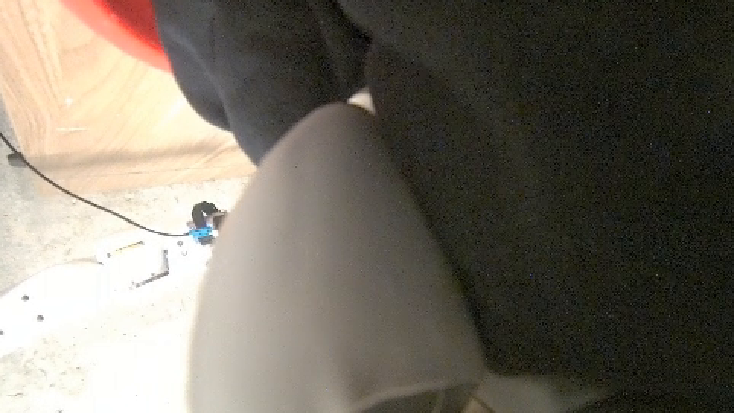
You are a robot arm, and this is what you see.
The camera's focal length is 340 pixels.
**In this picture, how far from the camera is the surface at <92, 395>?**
0.708 m

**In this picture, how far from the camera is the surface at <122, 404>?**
0.729 m

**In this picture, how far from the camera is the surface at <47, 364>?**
0.689 m

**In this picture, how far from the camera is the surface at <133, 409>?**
0.735 m

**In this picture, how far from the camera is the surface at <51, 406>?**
0.671 m

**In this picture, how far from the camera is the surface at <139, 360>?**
0.769 m

